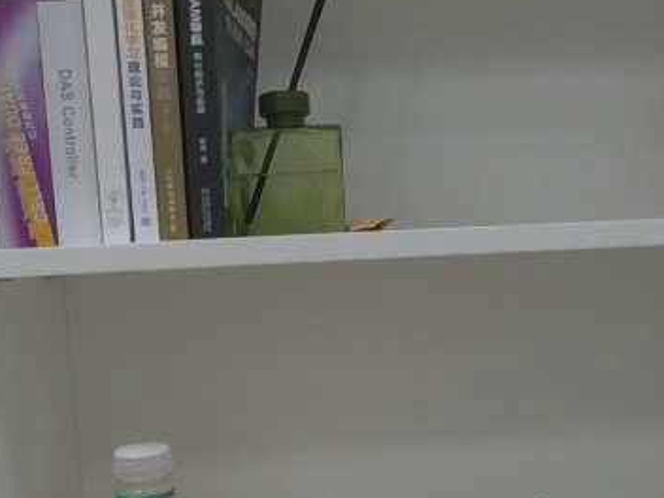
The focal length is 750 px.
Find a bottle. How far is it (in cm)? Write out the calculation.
Position in the image: (144, 466)
Edges: (116, 482), (172, 478)
Apparent size = √((172 − 116)² + (482 − 478)²) = 56 px
True size ≈ 3.9 cm
Depth = focal length × true size / apparent size = 750 × 3.9 / 56 = 52.2 cm
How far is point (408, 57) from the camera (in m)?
0.71
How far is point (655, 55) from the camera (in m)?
0.73
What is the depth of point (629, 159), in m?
0.74
